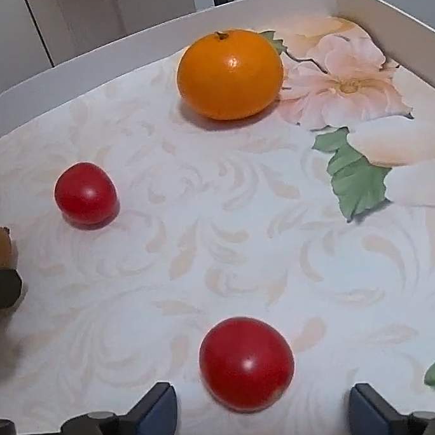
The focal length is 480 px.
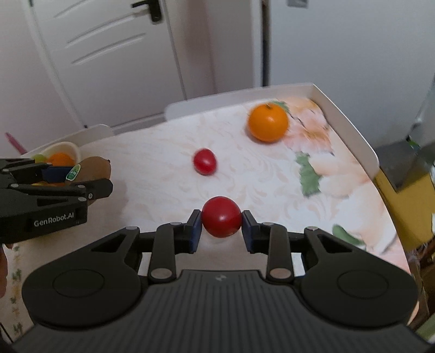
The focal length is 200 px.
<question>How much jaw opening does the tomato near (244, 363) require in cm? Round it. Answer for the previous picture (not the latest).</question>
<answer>3</answer>
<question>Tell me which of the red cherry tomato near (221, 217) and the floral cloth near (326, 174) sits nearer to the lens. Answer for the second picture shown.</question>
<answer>red cherry tomato</answer>
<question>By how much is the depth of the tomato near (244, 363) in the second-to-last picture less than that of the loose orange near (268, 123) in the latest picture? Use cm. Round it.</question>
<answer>11</answer>
